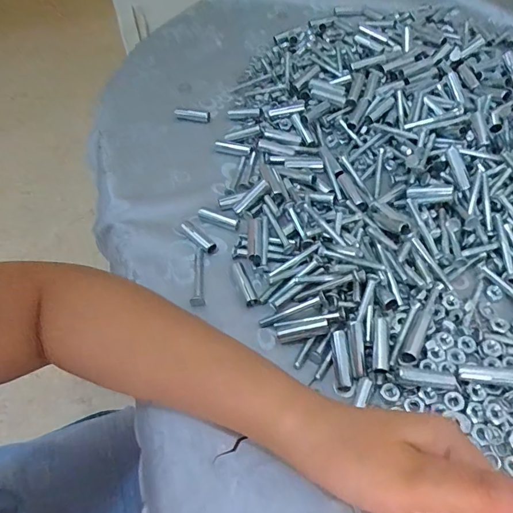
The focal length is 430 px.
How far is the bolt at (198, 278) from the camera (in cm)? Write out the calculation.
Edges: (197, 248), (198, 307)
Actual span ~ 4.9 cm
Span in pixels = sqrt((198 - 197)**2 + (307 - 248)**2) = 59 px
Distance = focal length * actual span / span in pixels = 430 * 4.9 / 59 = 35.7 cm
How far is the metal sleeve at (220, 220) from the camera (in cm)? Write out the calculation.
Edges: (197, 212), (238, 225)
Actual span ~ 4.0 cm
Span in pixels = sqrt((238 - 197)**2 + (225 - 212)**2) = 43 px
Distance = focal length * actual span / span in pixels = 430 * 4.0 / 43 = 40.0 cm
